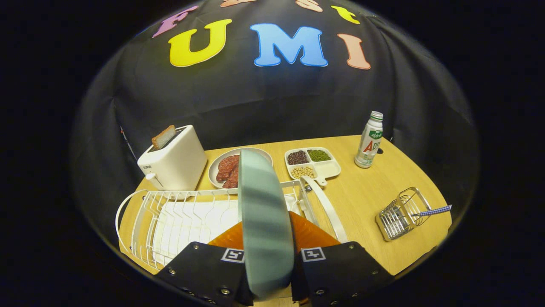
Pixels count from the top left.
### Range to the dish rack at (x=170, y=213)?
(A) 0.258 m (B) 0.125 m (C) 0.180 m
A

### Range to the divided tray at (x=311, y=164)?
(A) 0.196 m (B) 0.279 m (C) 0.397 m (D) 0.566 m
C

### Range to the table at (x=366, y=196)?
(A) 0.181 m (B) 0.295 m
B

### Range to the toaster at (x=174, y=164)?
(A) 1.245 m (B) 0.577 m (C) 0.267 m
C

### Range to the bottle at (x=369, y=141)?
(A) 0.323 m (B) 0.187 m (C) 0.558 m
A

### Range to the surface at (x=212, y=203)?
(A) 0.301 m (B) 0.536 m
A

